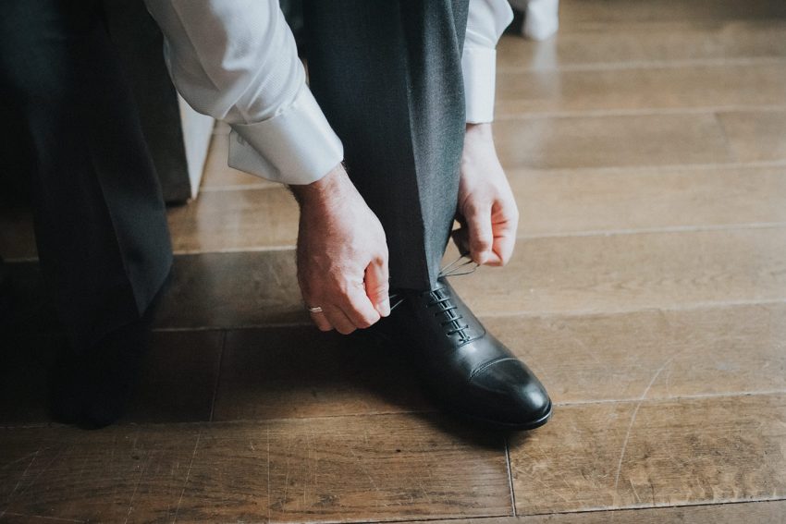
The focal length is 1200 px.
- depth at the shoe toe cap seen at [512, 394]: 128cm
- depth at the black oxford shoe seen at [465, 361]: 131cm
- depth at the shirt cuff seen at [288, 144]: 115cm
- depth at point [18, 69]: 116cm
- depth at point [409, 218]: 124cm
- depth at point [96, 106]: 124cm
